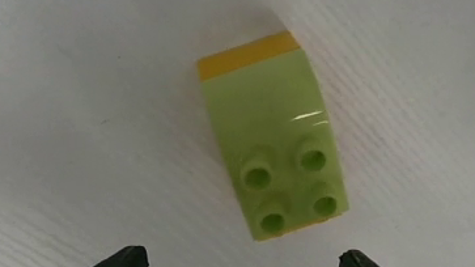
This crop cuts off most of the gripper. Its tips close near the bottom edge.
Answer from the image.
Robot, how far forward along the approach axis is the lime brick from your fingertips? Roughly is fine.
Approximately 21 mm.
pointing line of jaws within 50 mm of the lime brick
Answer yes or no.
Yes.
